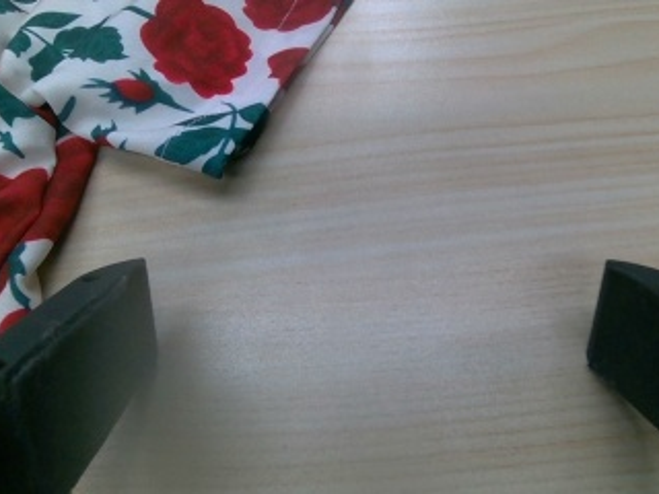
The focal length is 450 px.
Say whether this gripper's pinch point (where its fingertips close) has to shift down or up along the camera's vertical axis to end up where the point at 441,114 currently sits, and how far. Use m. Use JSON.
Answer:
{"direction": "up", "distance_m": 0.044}

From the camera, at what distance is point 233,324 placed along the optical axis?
99 mm

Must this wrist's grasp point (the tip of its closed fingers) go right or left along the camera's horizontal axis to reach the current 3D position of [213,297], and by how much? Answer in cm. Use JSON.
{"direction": "left", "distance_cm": 3.6}

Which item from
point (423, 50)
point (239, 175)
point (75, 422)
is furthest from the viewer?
point (423, 50)

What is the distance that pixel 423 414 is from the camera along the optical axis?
9.0cm

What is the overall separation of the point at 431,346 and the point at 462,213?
0.117ft

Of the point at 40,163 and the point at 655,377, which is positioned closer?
the point at 655,377

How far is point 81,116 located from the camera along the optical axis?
0.382 feet

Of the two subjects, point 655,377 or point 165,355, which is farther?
point 165,355

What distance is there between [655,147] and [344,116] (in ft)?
0.28

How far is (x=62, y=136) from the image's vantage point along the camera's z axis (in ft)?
0.38

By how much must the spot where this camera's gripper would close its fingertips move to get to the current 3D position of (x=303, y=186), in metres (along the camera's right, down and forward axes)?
(-0.016, -0.022, 0.003)

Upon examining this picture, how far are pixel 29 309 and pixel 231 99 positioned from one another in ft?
0.23

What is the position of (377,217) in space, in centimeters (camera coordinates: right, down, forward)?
(1.2, -0.7, 11.1)

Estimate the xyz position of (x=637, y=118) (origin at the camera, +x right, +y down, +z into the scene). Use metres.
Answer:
(0.088, -0.037, 0.126)

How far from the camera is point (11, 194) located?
10.4 centimetres

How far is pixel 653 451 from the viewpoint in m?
0.09

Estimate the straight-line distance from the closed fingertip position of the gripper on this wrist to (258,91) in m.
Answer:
0.06

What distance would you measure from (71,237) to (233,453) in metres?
0.07

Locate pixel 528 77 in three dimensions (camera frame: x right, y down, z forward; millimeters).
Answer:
(60, -51, 134)

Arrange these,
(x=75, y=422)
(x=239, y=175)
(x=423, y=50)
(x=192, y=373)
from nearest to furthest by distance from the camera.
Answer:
(x=75, y=422) < (x=192, y=373) < (x=239, y=175) < (x=423, y=50)

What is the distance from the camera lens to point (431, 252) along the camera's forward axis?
107 mm

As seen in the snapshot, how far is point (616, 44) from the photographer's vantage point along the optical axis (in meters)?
0.14

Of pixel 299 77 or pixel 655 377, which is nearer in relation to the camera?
pixel 655 377

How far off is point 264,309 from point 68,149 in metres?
0.07

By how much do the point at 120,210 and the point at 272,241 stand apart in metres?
0.04

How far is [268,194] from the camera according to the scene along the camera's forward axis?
0.11 m
